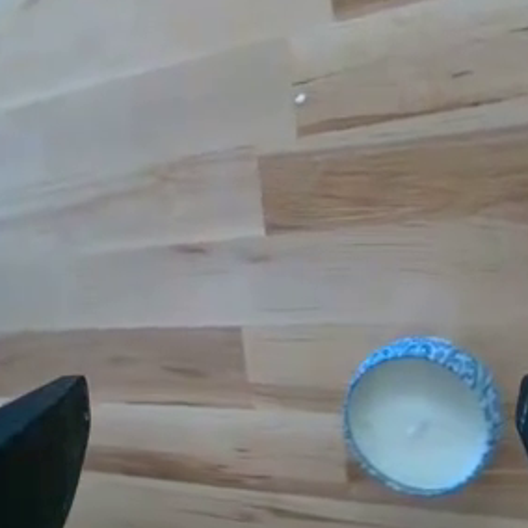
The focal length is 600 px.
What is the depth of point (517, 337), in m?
0.25
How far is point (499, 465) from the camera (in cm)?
26.1
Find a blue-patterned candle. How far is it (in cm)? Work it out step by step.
Location: (419, 415)
Edges: (343, 416), (501, 416)
Size in pixels = 501 - 343 = 158 px
True size ~ 6.2 cm
Depth = focal length * true size / size in pixels = 600 * 6.2 / 158 = 23.5 cm
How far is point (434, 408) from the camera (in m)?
0.24
